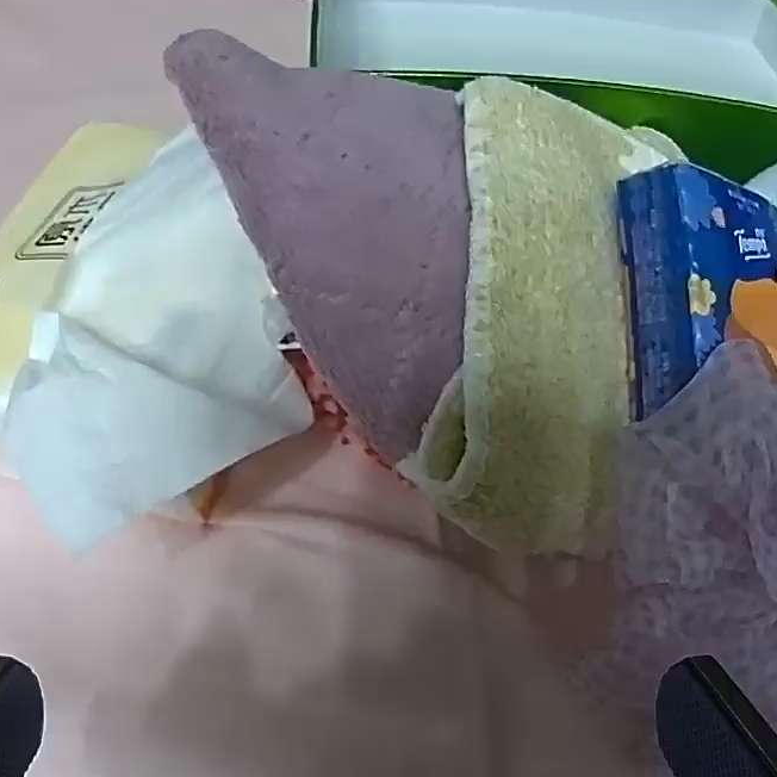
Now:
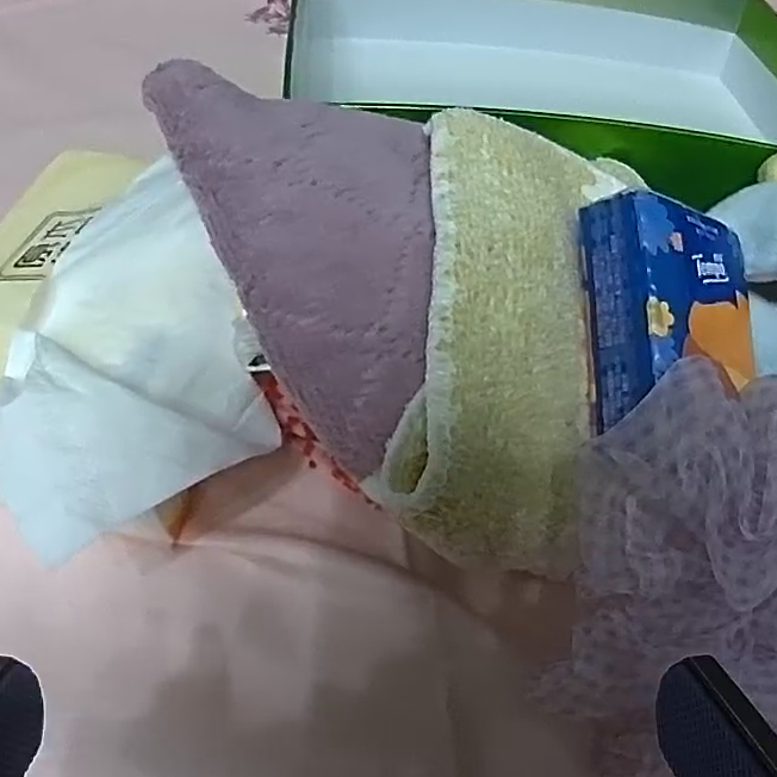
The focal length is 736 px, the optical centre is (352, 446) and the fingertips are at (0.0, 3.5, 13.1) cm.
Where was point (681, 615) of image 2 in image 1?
[720, 605]
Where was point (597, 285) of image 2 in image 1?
[637, 260]
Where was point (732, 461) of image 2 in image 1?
[776, 449]
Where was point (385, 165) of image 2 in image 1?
[416, 136]
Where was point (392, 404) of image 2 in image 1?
[427, 385]
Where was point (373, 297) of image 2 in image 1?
[407, 274]
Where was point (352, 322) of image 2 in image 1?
[385, 300]
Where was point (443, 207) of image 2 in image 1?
[479, 181]
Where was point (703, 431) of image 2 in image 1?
[748, 419]
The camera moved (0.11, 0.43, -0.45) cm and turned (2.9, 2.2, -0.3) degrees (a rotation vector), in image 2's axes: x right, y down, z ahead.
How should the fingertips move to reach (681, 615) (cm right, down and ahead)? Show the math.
In image 1: (720, 605)
Lens distortion: large, but it has little effect on this depth
Corrected for the turn = (720, 605) rotated by (-2.9, -2.2, 0.3) degrees = (689, 643)
Parallax in y = 643 - 615 = 28 px
Pixels from centre = 643 - 446 = 197 px
Depth = (focal length * move down - pixels from centre * move ahead) / parallax = (736 * 0.43 - 197 * (-0.45)) / 28 = (316.48 - (-88.65)) / 28 = 405.13 / 28 = 14.5 cm
Right of the camera ~ 7.1 cm
Down from the camera ~ 3.7 cm
Offset = (right, down, depth) - fingertips = (7.1, 3.7, 14.5) - (0.0, 3.5, 13.1) = (7.1, 0.2, 1.4) cm
Is that point where the fingertips would close? no
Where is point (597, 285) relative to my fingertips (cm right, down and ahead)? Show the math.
In image 1: (637, 260)
Lens distortion: too large to triangulate
Depth by eye ~ 17.6 cm
Right of the camera ~ 6.2 cm
Down from the camera ~ -4.1 cm
Offset = (right, down, depth) - fingertips = (6.2, -4.1, 17.6) - (0.0, 3.5, 13.1) = (6.2, -7.6, 4.5) cm
Is that point where the fingertips would close? no
